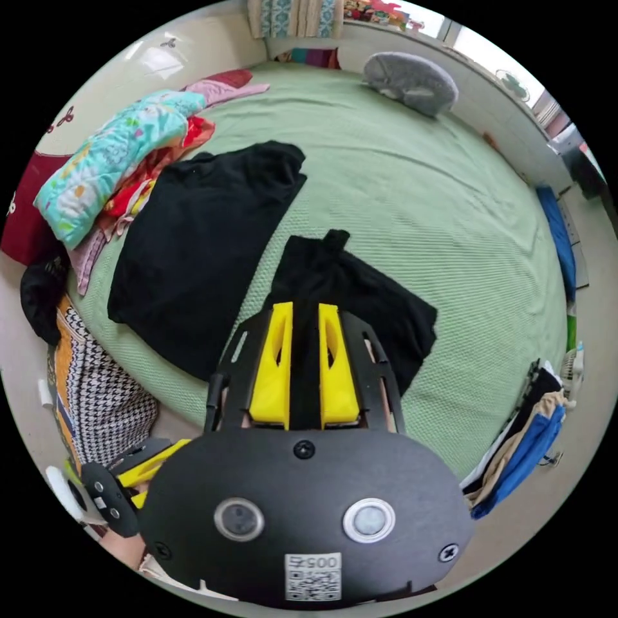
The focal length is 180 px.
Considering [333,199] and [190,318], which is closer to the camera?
[190,318]

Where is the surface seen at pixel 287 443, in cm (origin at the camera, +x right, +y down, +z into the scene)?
(-0.7, 4.0, 4.7)

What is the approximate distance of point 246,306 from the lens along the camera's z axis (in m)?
0.257

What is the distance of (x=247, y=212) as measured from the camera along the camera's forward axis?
0.242m

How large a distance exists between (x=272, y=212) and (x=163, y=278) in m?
0.201

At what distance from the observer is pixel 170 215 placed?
9.15 inches

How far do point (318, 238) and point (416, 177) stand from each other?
0.964 ft

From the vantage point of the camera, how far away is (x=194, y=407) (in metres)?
0.258

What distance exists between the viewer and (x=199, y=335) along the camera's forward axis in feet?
0.771

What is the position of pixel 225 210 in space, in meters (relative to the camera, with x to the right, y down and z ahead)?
(-0.137, -0.166, 0.240)

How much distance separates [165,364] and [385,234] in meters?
0.453

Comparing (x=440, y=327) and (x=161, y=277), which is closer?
(x=161, y=277)

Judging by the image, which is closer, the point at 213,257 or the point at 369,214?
the point at 213,257

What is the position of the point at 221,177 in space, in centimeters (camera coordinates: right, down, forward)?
(-16.0, -24.4, 24.4)

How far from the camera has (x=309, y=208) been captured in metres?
0.270

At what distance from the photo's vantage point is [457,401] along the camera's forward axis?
0.804ft

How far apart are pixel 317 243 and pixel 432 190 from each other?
0.312 m

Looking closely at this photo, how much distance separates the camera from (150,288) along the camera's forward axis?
0.221 m

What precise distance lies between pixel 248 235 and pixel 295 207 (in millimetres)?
95

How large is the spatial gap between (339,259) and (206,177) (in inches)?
11.68

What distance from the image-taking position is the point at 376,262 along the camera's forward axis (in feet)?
0.879
